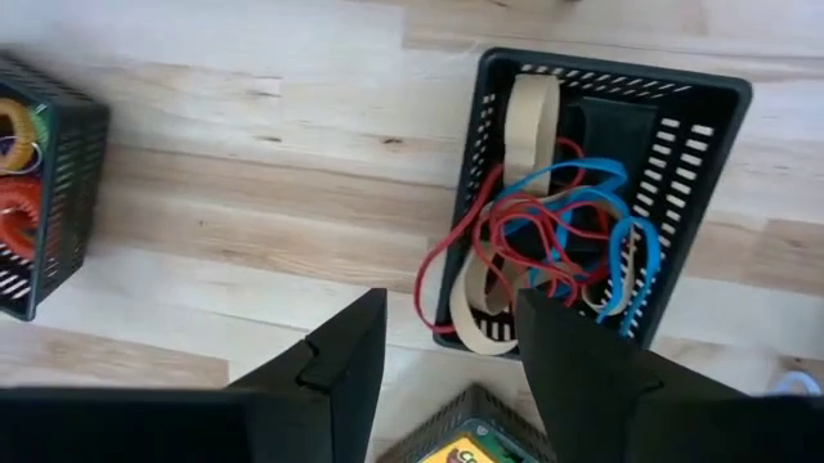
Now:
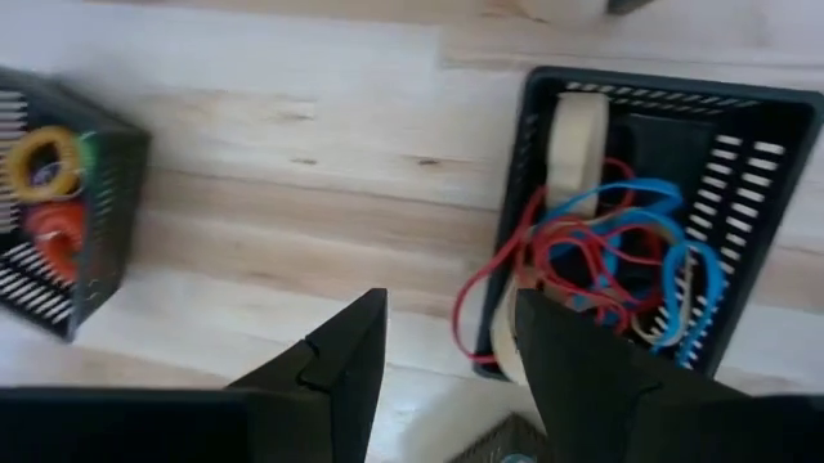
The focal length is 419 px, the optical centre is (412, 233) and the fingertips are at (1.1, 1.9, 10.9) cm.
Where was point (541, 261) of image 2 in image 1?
[497, 237]
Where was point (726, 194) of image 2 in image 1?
[667, 173]
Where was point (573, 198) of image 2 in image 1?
[527, 176]
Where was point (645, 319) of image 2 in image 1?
[595, 291]
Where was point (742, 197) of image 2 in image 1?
[679, 176]
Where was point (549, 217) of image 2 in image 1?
[504, 195]
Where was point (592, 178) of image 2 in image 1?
[546, 156]
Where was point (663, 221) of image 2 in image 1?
[610, 199]
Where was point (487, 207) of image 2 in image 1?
[445, 185]
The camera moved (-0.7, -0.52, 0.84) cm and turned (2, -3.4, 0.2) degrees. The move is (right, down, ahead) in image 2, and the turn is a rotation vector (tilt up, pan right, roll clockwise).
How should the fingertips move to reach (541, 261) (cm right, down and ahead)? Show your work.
In image 1: (497, 237)
Lens distortion: small
Without the rotation = (497, 237) rotated by (-2, 3.4, -0.2) degrees = (523, 251)
Parallax in x = 523 − 541 = -18 px
Pixels from centre = 523 − 412 = 111 px
Depth = (focal length × move right − pixels from centre × move ahead) ÷ parallax = (419 × (-0.7) − 111 × 0.84) ÷ (-18) = (-293.3 − 93.24) ÷ (-18) = -386.54 ÷ (-18) = 21.5 cm
Right of the camera = (x − centre x) × depth ÷ focal length = (541 − 412) × 21.5 ÷ 419 = 6.6 cm
Down from the camera = (y − centre y) × depth ÷ focal length = (261 − 233) × 21.5 ÷ 419 = 1.4 cm
From the fingertips = (right, down, depth) − fingertips = (6.6, 1.4, 21.5) − (1.1, 1.9, 10.9) = (5.5, -0.5, 10.6) cm
If I closed now, would that point be between the fingertips? no
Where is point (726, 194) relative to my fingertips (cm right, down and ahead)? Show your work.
In image 1: (667, 173)
Lens distortion: small, but the parallax is too slight for a reliable depth
Depth by eye ≈ 19.5 cm
Right of the camera ≈ 14.8 cm
Down from the camera ≈ -1.8 cm
From the fingertips = (right, down, depth) − fingertips = (14.8, -1.8, 19.5) − (1.1, 1.9, 10.9) = (13.7, -3.7, 8.6) cm
If I closed now, would that point be between the fingertips? no
